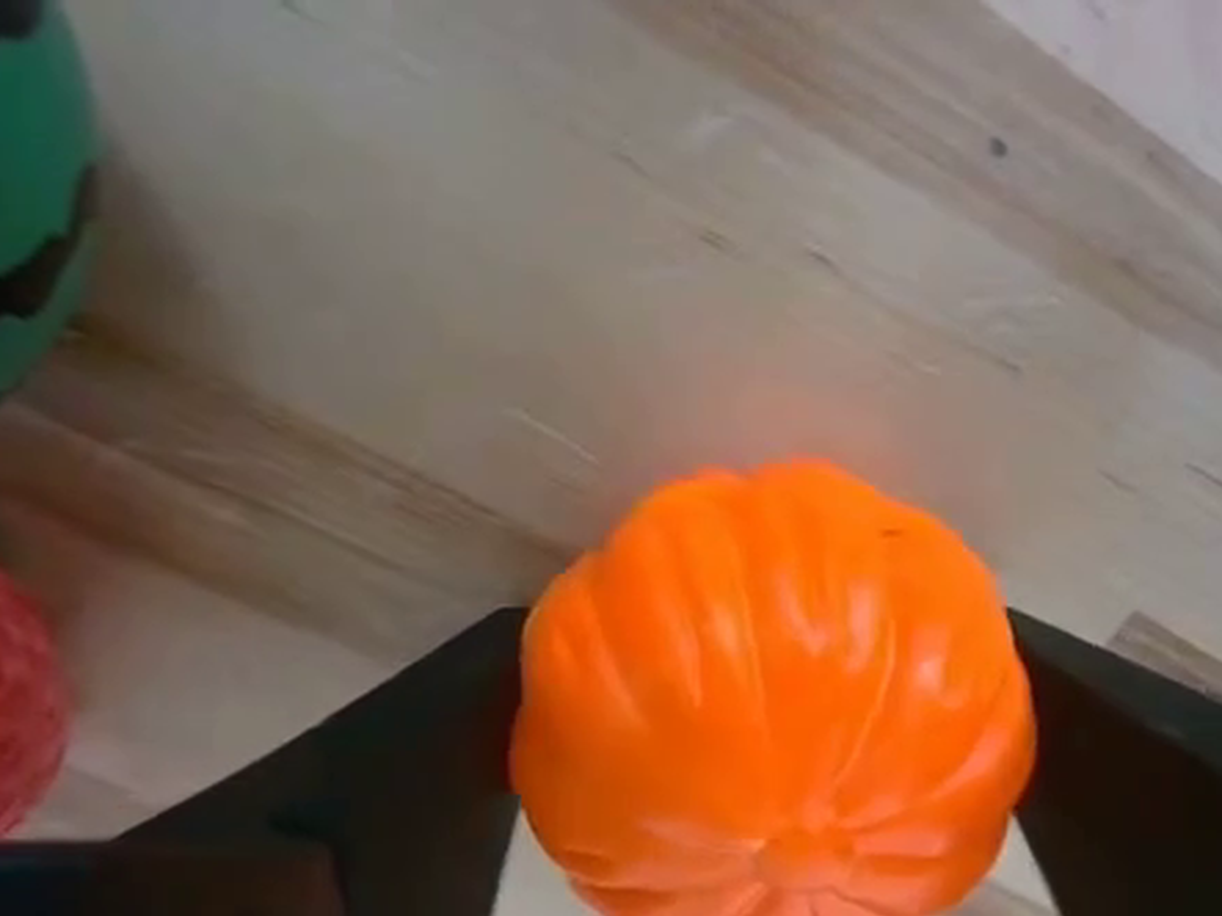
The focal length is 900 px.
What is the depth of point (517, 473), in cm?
10.4
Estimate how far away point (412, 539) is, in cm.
10.6
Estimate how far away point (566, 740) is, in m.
0.08
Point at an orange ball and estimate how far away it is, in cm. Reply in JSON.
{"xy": [773, 729], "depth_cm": 7.7}
